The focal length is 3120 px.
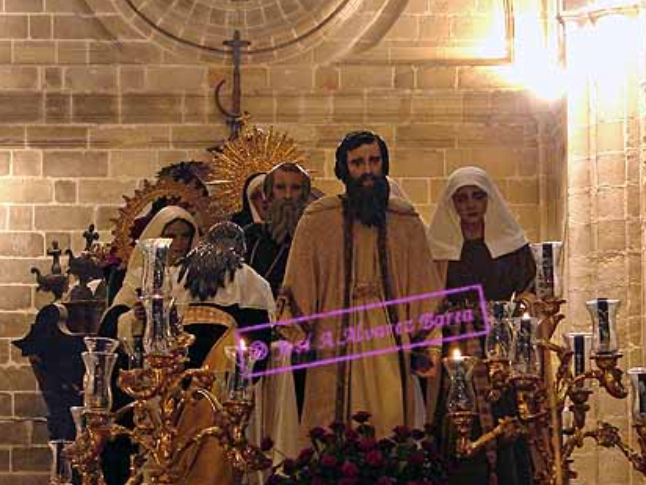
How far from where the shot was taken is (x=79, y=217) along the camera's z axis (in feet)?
90.9

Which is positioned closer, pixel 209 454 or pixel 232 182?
pixel 209 454

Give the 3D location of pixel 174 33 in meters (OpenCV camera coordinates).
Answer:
(-1.34, -1.89, 28.30)

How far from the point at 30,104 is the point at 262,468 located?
11936mm

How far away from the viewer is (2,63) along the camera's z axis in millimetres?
27995

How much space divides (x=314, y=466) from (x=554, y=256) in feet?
5.63

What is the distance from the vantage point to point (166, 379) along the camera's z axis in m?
16.2

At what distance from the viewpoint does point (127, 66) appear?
2814 cm

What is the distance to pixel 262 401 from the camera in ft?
57.5

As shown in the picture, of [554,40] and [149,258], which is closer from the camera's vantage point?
[149,258]

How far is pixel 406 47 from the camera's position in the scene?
93.3 feet

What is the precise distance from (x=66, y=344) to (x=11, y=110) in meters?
3.49

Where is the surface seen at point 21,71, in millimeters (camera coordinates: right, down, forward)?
(-2700, -1529, 27903)

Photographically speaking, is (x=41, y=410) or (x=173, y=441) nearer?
(x=173, y=441)

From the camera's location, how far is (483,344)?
17.5 meters

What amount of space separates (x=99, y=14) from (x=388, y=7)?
263 centimetres

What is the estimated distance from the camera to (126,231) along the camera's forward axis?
85.6ft

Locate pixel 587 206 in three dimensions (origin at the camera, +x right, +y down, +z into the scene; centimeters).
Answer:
(207, -28, 2449)

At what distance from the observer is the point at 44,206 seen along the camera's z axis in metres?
27.7

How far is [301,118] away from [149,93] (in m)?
1.39

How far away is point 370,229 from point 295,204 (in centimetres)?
243
